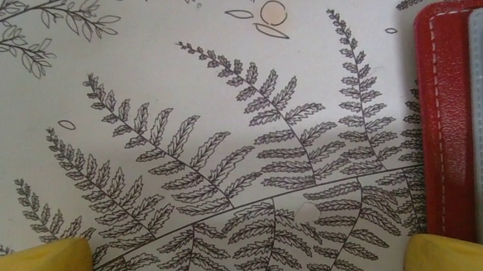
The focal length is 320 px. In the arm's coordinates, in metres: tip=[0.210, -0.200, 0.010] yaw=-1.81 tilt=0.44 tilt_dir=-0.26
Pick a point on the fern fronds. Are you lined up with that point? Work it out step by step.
Fern fronds: pixel (227, 173)
Where the gripper would land: (252, 250)
Gap right in the picture ≈ -0.006 m
Gap up in the picture ≈ 0.022 m
Picture right, in the arm's axes = (cos(yaw), sin(yaw)) = (cos(-1.81), sin(-1.81)) = (-0.237, -0.972)
Picture up, in the arm's axes = (-sin(yaw), cos(yaw)) = (0.972, -0.237)
Move = gap right · picture right + gap up · picture up = -0.006 · (-0.237, -0.972) + 0.022 · (0.972, -0.237) = (0.023, 0.001) m
New position = tip + move = (0.210, -0.200) + (0.023, 0.001) = (0.233, -0.199) m
Length of the move = √(0.023² + 0.001²) = 0.023 m
Lined up (within 0.02 m)? 0.023 ≥ 0.02, so no
